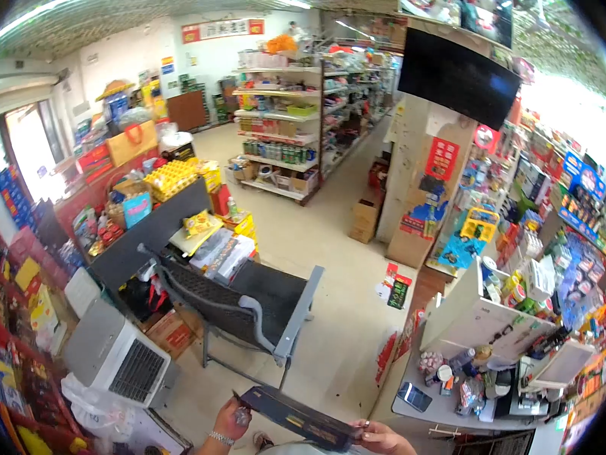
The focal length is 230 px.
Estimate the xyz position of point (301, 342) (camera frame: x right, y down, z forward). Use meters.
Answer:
(-0.006, 0.762, 1.417)

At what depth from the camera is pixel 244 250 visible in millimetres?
1526

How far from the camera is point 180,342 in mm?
1218

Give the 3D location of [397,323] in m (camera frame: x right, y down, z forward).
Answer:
(0.733, 0.732, 1.578)

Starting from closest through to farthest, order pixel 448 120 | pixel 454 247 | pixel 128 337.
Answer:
pixel 128 337, pixel 448 120, pixel 454 247

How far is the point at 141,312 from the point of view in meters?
1.23

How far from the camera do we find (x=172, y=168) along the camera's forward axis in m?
1.35

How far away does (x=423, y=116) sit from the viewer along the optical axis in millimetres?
1243

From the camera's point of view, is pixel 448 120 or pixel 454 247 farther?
pixel 454 247

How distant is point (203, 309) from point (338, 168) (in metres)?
2.77

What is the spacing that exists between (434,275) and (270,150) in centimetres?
222.5

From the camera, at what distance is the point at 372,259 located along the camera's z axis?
2.32m

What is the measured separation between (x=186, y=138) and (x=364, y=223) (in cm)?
177.1

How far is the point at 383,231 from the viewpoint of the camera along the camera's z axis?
210.6 centimetres

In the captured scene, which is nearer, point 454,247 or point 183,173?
point 183,173

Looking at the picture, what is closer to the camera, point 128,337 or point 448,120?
point 128,337

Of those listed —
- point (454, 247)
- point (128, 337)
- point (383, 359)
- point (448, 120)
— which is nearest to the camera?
point (128, 337)

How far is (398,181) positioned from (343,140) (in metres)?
1.95

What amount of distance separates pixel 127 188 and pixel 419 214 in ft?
6.89

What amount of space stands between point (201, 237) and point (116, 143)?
2.868 feet

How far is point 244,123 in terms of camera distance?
233.9 centimetres

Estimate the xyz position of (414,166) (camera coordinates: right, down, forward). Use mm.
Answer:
(808, -439, 1496)

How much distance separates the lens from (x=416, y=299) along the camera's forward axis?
1.81 metres
